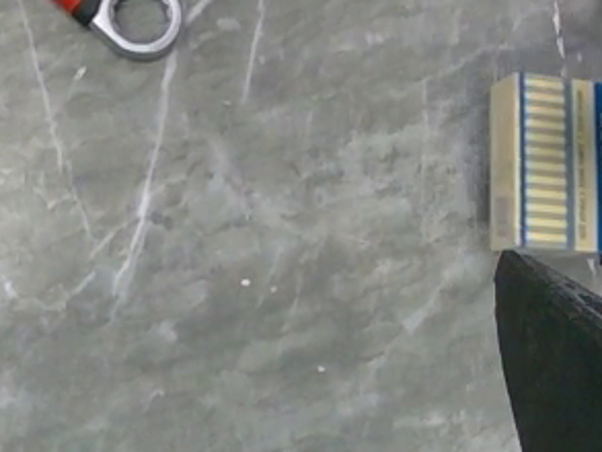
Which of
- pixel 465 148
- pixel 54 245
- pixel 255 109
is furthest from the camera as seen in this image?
pixel 465 148

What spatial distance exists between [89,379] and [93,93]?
10.3cm

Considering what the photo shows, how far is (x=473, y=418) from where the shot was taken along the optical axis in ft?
1.190

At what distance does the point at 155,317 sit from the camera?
12.88 inches

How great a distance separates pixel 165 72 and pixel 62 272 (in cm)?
8.3

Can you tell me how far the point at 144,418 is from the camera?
0.325m

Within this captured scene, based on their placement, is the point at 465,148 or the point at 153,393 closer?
the point at 153,393

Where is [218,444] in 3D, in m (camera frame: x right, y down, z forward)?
(-0.031, 0.080, 0.333)

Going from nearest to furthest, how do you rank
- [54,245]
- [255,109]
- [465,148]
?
[54,245], [255,109], [465,148]

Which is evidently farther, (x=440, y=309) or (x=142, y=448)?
(x=440, y=309)

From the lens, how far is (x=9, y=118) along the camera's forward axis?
31.3 centimetres

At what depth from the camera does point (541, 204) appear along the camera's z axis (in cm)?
33.3

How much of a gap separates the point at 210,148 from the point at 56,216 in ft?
0.203

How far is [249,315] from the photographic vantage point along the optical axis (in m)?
0.337

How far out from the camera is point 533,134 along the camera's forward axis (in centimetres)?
33.7

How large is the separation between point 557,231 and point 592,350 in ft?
0.765

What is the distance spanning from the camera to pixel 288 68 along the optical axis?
34.4 cm

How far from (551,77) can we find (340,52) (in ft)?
0.312

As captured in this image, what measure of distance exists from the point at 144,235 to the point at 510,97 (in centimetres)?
14.9

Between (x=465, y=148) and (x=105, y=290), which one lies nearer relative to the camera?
(x=105, y=290)

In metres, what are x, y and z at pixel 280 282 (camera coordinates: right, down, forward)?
(-0.008, 0.021, 0.341)

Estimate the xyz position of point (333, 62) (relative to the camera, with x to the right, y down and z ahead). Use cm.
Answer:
(1.3, -6.5, 34.9)

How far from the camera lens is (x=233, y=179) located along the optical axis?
336 millimetres
